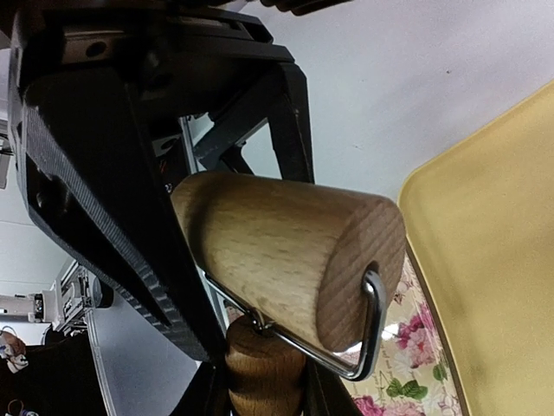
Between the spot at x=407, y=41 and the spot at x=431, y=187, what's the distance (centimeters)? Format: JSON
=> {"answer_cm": 15.7}
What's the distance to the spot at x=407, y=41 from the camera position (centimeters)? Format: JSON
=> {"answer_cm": 25.3}
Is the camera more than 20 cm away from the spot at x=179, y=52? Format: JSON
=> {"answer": false}
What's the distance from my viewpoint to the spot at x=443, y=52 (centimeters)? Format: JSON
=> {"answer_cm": 22.8}
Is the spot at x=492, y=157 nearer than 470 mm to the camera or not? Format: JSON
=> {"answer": true}
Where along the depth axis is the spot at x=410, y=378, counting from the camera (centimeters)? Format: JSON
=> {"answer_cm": 20.7}
